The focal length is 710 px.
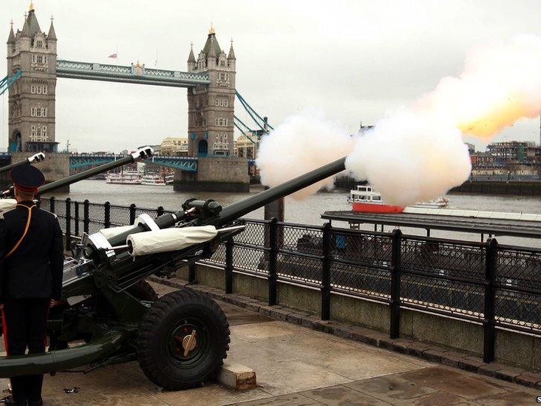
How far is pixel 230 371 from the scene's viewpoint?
6417mm

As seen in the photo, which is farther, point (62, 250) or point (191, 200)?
point (191, 200)

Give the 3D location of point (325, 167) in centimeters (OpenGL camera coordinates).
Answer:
(56, 36, -726)

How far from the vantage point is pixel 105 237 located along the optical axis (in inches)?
266

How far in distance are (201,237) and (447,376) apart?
8.79 ft

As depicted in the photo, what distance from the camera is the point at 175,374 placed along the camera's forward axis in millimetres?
6220

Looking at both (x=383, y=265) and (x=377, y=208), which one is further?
(x=377, y=208)

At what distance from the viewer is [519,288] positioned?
6.85 m

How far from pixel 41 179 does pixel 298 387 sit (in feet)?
9.53

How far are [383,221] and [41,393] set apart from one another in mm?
12251

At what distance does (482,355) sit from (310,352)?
1.76 m

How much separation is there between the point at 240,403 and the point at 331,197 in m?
70.9

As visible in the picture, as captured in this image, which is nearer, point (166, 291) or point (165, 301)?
point (165, 301)

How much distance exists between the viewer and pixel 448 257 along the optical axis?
7549 mm

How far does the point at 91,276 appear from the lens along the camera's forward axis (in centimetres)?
643

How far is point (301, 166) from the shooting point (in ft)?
29.7

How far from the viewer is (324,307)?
8999mm

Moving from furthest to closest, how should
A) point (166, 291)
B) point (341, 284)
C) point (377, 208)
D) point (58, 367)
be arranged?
point (377, 208), point (166, 291), point (341, 284), point (58, 367)

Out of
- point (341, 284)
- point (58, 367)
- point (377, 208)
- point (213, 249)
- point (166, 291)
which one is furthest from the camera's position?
point (377, 208)

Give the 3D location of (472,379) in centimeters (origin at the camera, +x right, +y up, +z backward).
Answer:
(189, -166, -678)

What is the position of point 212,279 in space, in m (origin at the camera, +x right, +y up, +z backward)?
(-0.95, -1.24, -11.64)

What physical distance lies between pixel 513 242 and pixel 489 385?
22795 mm

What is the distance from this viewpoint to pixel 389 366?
7.21 metres
